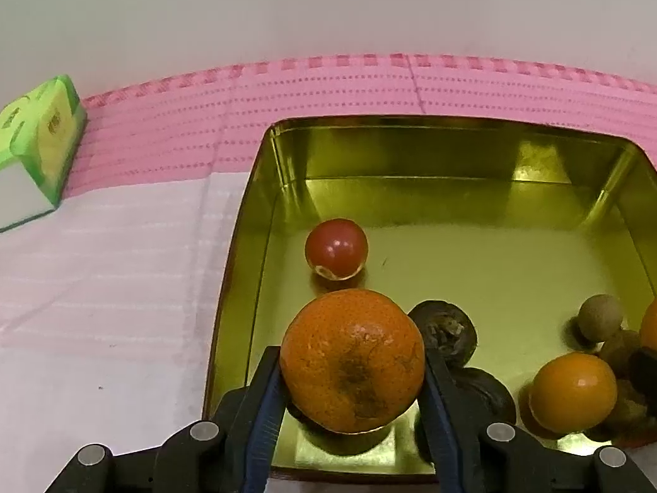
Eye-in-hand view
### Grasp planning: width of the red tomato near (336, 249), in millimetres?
31 millimetres.

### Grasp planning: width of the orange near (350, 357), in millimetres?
40 millimetres.

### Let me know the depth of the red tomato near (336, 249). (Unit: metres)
0.19 metres.

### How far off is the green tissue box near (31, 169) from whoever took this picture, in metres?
0.22 metres.

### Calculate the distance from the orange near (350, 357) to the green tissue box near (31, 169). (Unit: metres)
0.28 metres.

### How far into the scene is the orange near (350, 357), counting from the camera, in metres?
0.10 metres.

